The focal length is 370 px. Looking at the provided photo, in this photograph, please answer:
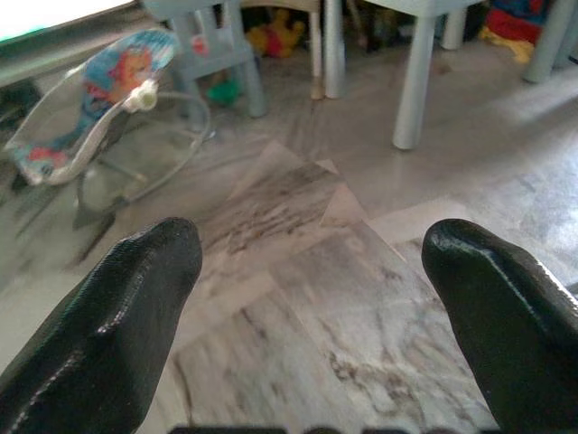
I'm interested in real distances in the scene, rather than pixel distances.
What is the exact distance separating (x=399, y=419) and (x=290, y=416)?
214 mm

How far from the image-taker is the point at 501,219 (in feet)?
3.221

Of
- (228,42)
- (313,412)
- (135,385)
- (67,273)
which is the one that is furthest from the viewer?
(228,42)

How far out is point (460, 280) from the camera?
0.085 m

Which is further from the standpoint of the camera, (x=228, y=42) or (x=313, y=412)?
(x=228, y=42)

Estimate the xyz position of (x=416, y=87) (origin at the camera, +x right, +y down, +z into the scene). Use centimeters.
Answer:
(36.2, -37.3, 106.1)

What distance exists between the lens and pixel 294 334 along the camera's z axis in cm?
84.6

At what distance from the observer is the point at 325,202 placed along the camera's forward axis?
1104mm

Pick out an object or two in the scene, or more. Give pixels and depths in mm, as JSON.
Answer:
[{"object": "marble floor", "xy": [298, 298], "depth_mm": 902}]

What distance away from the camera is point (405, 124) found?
1.158m

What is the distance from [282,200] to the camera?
3.716ft

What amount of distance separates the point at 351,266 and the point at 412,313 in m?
0.185

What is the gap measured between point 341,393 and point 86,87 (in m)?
1.270

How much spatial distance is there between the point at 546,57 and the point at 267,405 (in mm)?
1503

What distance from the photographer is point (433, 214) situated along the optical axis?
3.352ft

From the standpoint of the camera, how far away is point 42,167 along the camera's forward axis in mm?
1070

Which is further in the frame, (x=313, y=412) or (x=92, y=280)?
(x=313, y=412)

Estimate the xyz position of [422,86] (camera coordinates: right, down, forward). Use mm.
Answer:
(377, -374, 1059)
